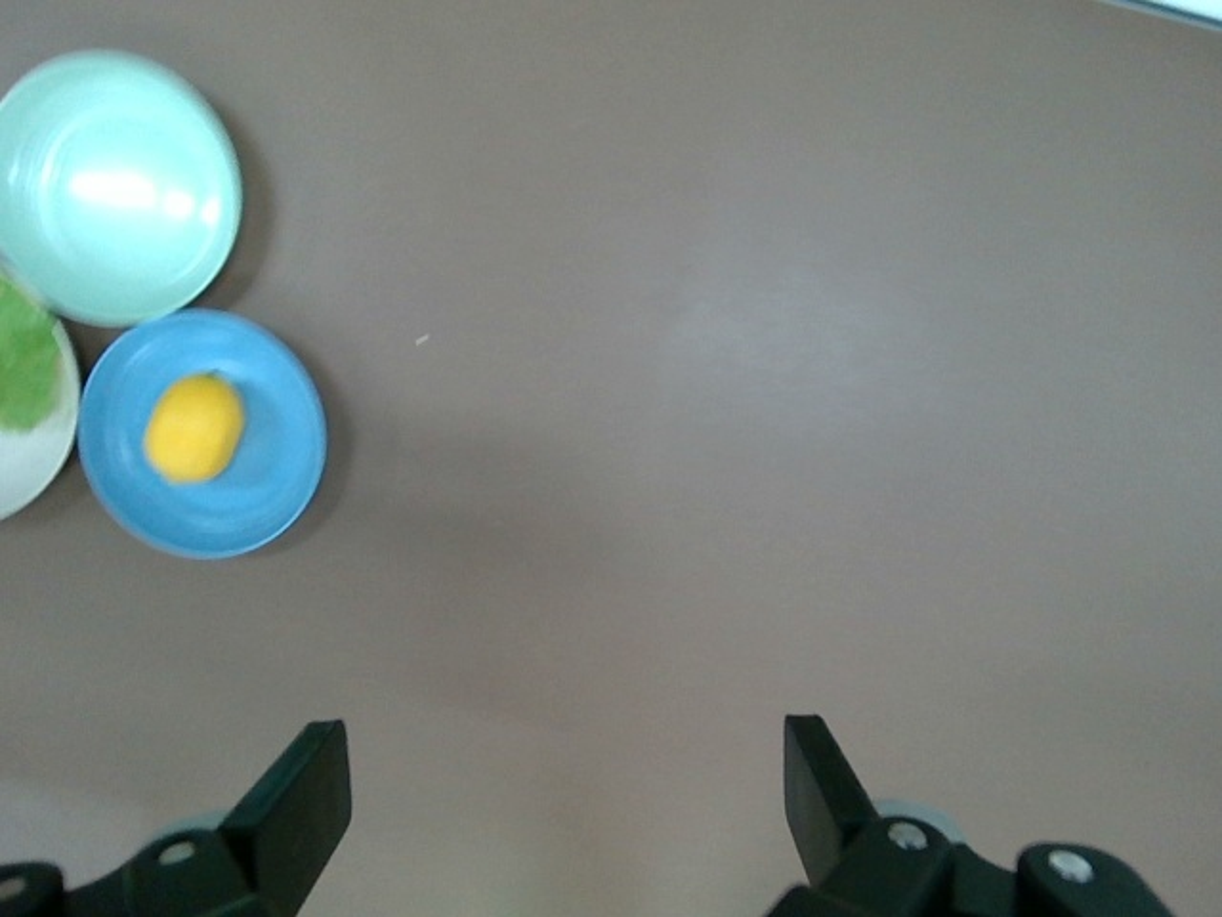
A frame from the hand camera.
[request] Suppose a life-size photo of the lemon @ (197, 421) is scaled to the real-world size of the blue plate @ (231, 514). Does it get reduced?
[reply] No.
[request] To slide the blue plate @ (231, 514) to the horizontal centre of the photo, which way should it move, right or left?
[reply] Right.
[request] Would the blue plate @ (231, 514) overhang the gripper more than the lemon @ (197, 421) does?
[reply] Yes.
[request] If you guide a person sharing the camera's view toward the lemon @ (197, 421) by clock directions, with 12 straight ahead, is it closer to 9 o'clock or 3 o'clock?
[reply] 9 o'clock.
